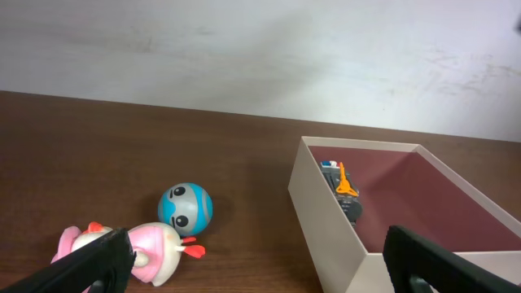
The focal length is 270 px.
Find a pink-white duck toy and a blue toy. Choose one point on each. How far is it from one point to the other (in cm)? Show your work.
Pink-white duck toy: pixel (156, 241), depth ≈ 23.4 cm
Blue toy: pixel (185, 210), depth ≈ 27.0 cm
Gap in the image plane ≈ 2.4 cm
Depth gap = 27.0 - 23.4 = 3.6 cm
Distance = sqrt(gap in the image plane^2 + depth gap^2) = sqrt(2.4^2 + 3.6^2) = 4.3 cm
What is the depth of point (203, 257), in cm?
28.3
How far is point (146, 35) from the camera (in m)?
0.524
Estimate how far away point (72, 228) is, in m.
0.243
